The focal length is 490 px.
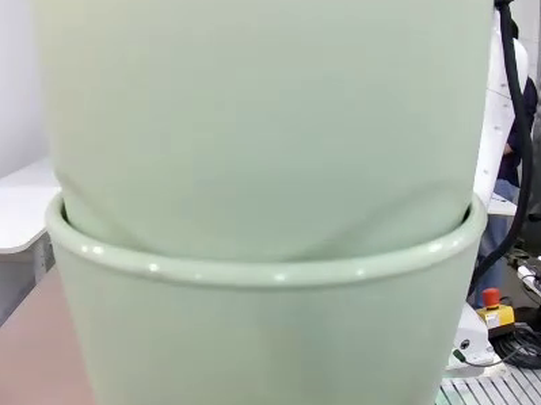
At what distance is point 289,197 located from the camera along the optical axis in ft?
0.205

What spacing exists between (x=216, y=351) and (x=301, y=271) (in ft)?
0.056

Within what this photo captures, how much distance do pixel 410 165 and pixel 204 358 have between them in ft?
0.130

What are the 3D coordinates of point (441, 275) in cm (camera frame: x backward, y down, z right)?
(-7.1, 1.1, 2.6)

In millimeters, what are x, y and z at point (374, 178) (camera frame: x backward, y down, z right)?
(-64, -3, 14)

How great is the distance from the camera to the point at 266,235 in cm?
6.4

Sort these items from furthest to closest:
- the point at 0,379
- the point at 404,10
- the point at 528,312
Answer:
the point at 528,312 → the point at 0,379 → the point at 404,10

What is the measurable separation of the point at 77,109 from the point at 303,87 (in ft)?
0.100

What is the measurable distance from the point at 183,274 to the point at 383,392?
0.038 metres

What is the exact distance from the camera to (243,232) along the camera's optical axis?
0.210ft

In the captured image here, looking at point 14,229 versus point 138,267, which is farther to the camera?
point 14,229

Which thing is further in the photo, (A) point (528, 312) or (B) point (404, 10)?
(A) point (528, 312)

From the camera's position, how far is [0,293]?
2.302 meters

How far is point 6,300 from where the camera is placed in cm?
236.0

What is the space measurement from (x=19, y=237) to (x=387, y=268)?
1187mm

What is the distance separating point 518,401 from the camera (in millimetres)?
796

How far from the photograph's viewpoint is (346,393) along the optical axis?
7.2cm

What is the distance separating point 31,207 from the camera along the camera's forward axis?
4.336ft

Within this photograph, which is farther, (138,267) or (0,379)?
(0,379)

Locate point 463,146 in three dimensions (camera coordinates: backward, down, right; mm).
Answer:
(-70, -9, 29)

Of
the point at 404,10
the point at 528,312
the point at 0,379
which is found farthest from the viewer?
the point at 528,312

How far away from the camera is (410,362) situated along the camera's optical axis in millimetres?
75

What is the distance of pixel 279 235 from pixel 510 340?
1.112 metres
